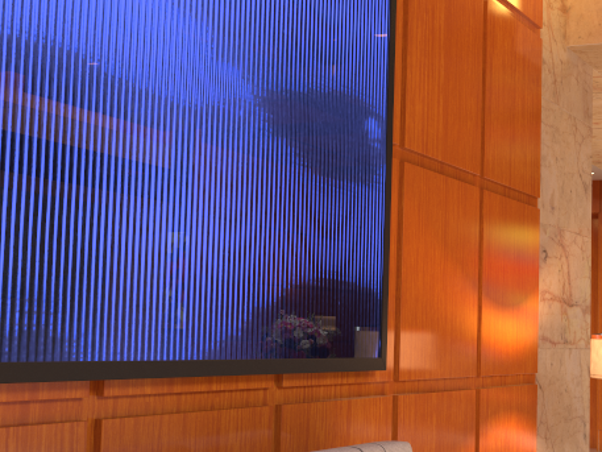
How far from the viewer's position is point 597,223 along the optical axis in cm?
1368

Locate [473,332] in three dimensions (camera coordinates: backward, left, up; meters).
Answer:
(-4.60, -0.68, -0.42)

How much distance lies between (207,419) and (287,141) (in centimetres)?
79

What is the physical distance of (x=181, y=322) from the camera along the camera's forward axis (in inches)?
108

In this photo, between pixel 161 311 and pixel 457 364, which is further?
pixel 457 364

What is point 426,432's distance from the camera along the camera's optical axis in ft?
13.7

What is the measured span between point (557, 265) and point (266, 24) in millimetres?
3086

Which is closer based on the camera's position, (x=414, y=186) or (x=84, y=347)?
(x=84, y=347)

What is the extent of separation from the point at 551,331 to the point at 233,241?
3.08 metres

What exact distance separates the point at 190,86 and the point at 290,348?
0.82m

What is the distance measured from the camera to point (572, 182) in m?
6.03

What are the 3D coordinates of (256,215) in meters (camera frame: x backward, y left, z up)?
(-3.05, 0.12, 0.03)

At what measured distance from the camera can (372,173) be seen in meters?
3.68

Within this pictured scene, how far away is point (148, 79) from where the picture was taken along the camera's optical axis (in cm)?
264

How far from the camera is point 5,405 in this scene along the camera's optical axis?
2.34 m

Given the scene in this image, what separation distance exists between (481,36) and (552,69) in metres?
1.14

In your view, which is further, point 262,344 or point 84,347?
point 262,344

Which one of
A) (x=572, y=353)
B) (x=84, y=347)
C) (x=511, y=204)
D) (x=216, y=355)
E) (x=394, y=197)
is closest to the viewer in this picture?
(x=84, y=347)

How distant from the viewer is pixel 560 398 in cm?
579

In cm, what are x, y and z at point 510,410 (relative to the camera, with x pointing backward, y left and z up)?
(-498, -89, -78)

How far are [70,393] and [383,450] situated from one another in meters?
1.11

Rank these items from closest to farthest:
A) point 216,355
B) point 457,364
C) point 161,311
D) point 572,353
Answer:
point 161,311, point 216,355, point 457,364, point 572,353

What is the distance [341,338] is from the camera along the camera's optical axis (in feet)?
11.4
